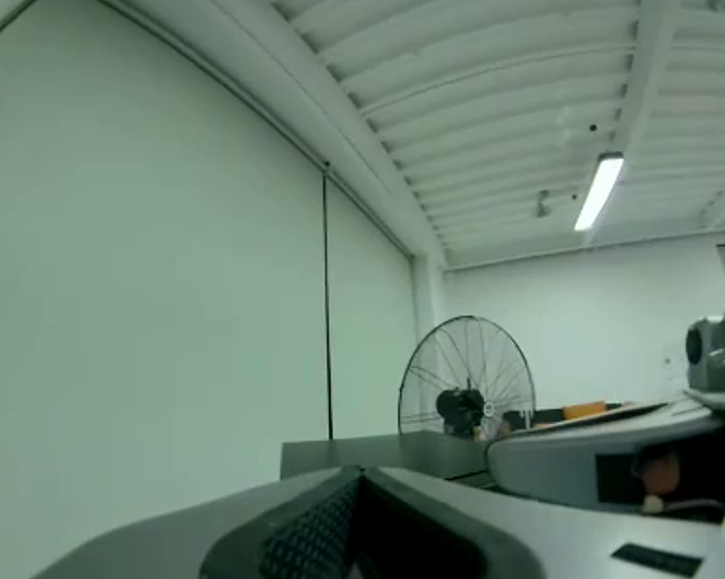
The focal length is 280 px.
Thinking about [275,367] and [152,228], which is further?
[275,367]

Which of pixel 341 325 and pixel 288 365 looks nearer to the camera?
pixel 288 365

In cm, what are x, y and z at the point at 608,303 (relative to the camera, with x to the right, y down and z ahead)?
(322.5, 9.3, 304.5)

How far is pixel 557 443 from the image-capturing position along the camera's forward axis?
81 mm

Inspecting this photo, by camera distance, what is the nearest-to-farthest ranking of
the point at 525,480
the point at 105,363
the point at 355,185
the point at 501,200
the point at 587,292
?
the point at 525,480 < the point at 105,363 < the point at 355,185 < the point at 501,200 < the point at 587,292

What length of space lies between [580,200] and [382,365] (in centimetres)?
279.1

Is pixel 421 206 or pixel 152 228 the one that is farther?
pixel 421 206

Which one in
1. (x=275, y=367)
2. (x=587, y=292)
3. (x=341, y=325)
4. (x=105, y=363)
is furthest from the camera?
(x=587, y=292)

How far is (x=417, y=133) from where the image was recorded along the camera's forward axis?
6.740ft

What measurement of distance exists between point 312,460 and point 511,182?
9.565ft

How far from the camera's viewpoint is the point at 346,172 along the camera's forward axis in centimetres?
202.0

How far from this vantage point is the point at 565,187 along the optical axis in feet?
8.175

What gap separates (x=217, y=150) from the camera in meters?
1.092

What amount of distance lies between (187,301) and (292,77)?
1.265 metres

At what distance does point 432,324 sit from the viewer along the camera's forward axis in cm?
301.0

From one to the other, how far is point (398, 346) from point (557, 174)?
2241mm

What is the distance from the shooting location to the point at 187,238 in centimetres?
90.6

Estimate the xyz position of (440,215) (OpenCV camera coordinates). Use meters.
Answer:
(0.862, -0.837, 3.100)

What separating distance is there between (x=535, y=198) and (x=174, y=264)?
10.555 ft

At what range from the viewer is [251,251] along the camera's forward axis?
1.173 m

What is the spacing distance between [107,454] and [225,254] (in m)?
0.789

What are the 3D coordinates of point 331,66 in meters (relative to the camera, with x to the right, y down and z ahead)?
(-0.183, -1.400, 1.550)

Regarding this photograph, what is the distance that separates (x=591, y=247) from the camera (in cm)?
328.9
